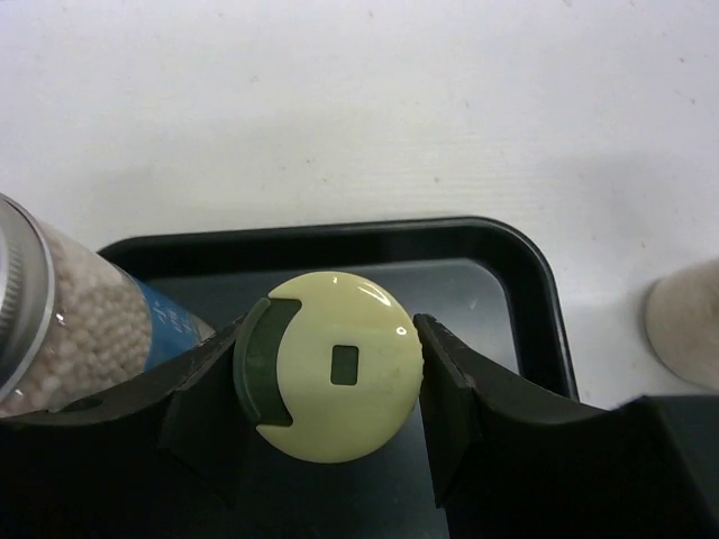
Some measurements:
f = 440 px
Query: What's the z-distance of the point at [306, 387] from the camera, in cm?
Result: 10.7 centimeters.
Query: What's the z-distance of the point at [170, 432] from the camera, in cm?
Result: 7.6 centimeters.
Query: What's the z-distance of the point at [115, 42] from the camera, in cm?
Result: 28.4 centimeters.
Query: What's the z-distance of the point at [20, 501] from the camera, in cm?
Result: 4.7 centimeters.
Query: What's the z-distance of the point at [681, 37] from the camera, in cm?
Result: 28.6 centimeters.
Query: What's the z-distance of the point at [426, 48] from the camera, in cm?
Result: 28.3 centimeters.
